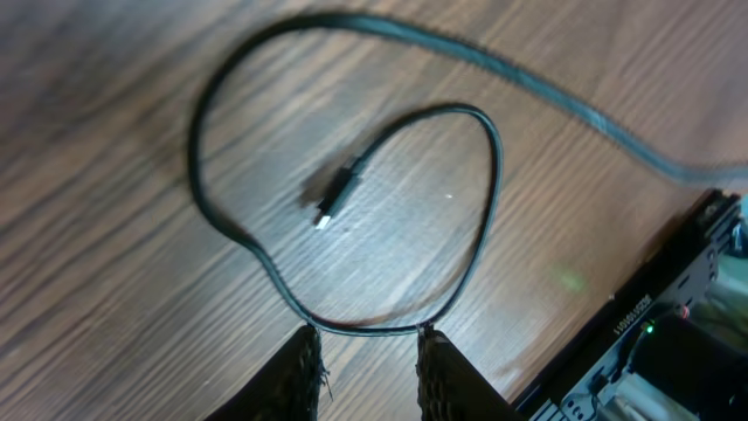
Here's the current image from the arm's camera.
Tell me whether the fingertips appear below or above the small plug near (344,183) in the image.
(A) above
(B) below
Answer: B
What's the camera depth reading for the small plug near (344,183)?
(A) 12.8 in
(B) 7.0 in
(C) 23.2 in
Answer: B
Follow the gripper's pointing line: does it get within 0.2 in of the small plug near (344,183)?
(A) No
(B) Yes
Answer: A
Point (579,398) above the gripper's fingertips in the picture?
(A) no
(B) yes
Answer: A
